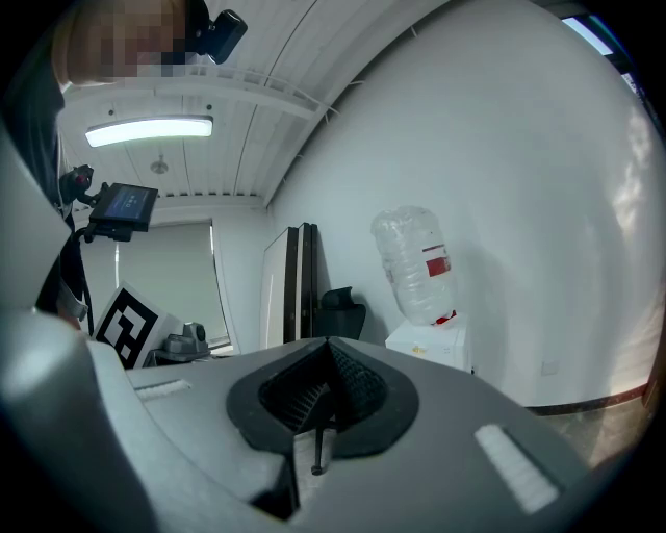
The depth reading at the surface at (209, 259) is 2.04 m.
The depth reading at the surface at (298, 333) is 1.26 m.
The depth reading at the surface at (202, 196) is 1.95 m.
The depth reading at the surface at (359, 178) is 1.13 m.
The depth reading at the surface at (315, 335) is 1.25 m.
